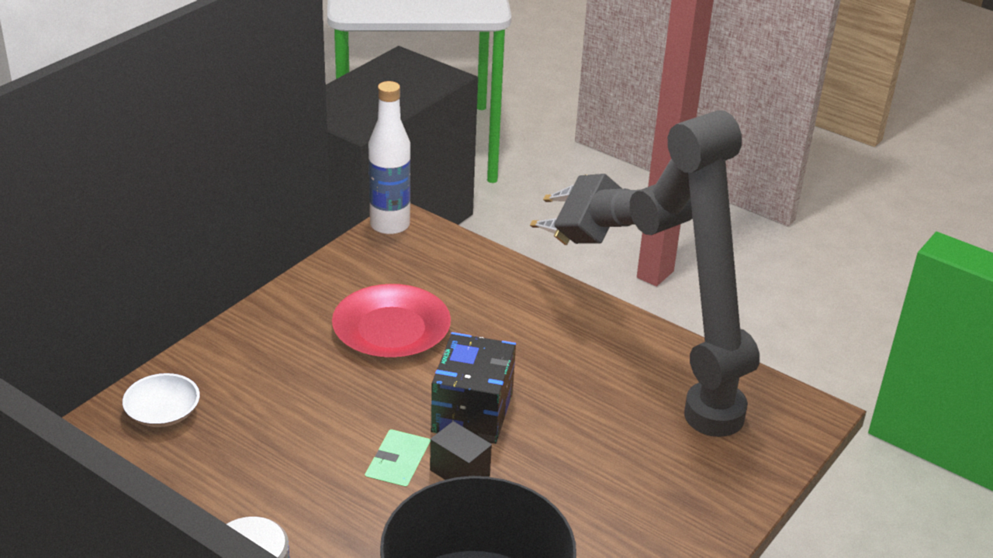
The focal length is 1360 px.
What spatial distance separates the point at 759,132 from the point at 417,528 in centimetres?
208.6

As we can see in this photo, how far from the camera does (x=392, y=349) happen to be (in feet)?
5.90

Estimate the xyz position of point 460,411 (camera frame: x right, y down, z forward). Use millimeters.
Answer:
(-44, 162, 1657)

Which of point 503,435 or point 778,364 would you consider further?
point 778,364

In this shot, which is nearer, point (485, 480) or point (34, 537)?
point (34, 537)

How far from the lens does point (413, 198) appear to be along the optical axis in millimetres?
3134

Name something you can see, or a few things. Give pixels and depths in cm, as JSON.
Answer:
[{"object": "box", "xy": [473, 385], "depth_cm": 163.8}, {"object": "card", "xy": [398, 458], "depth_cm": 164.8}]

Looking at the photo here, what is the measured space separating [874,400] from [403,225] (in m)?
1.31

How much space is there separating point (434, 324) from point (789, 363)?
1347 millimetres

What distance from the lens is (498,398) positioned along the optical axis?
5.352ft

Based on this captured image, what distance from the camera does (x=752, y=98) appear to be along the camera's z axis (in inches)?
129.59

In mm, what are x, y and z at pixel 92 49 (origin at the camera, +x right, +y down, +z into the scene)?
(-509, -290, 1718)

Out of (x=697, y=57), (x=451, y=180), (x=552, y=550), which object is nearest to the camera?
(x=552, y=550)

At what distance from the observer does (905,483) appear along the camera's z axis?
2691 millimetres

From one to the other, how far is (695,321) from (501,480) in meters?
1.68

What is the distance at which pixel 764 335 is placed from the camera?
3.05m

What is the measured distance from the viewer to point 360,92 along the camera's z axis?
3071 millimetres

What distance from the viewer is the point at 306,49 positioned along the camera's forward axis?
80.34 inches
